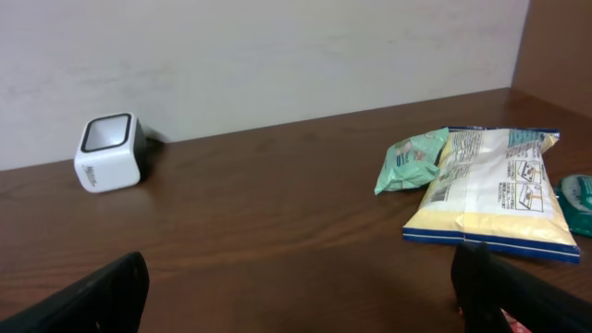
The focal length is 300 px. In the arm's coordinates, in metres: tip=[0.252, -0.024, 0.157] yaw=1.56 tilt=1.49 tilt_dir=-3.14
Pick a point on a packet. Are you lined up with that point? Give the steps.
Packet: at (410, 170)
Spot straight below the gripper: below the image
Gap right in the image ≈ 0.125 m
Gap up in the image ≈ 0.254 m
Image right, in the arm's axes = (cos(yaw), sin(yaw)) = (cos(1.56), sin(1.56)) = (0.011, 1.000)
Image up, in the arm's axes = (-sin(yaw), cos(yaw)) = (-1.000, 0.011)
Move = gap right × image right + gap up × image up = 0.125 × (0.011, 1.000) + 0.254 × (-1.000, 0.011) = (-0.253, 0.128) m
New position = tip + move = (0.252, -0.024) + (-0.253, 0.128) = (-0.001, 0.104) m
Distance to move = √((-0.253)² + 0.128²) = 0.284 m
Lined up (within 0.02 m)? 0.284 ≥ 0.02, so no
